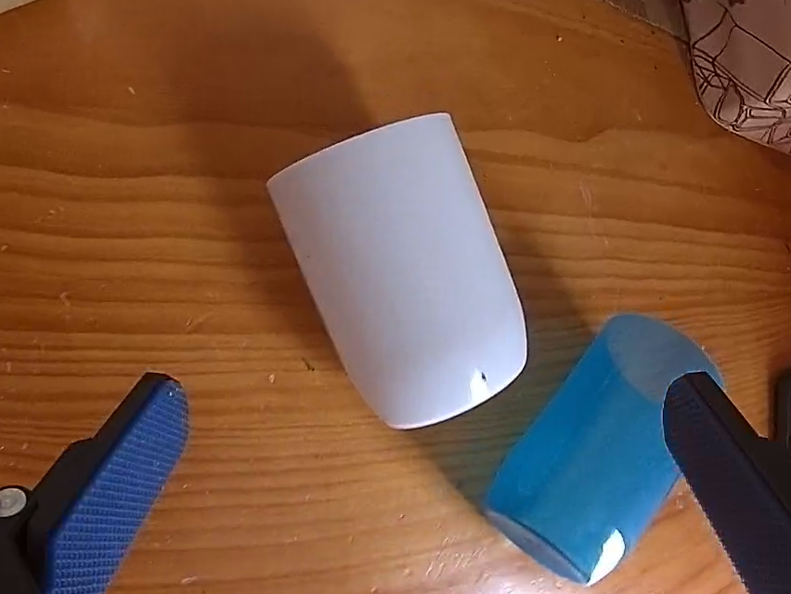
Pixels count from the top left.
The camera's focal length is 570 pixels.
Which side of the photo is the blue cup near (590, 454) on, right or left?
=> Right.
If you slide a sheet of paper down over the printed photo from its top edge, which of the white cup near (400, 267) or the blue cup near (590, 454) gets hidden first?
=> The white cup.
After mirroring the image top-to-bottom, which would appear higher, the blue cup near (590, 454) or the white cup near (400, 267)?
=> The blue cup.
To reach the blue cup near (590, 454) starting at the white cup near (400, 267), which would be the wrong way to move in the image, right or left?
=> Left.
